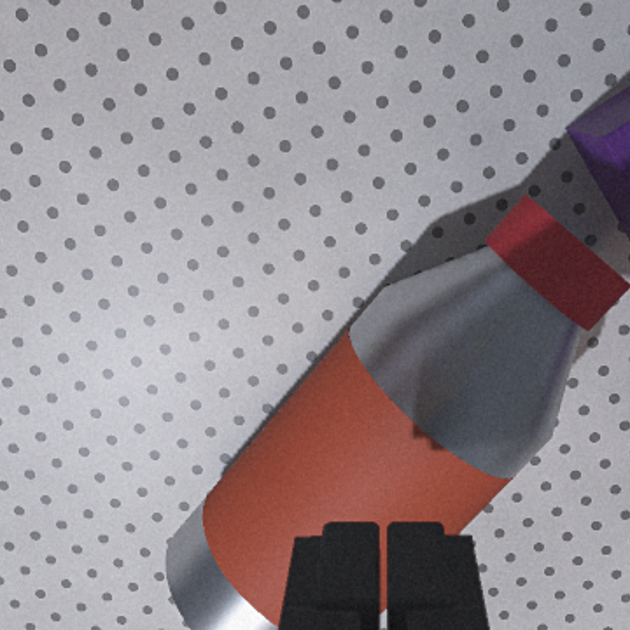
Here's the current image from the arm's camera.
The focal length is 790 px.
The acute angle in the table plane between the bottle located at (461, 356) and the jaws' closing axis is 50°.
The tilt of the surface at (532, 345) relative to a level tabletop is 29°.
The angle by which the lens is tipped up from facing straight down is 17°.
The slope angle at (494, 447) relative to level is 22°.
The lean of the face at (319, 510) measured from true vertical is 69°.
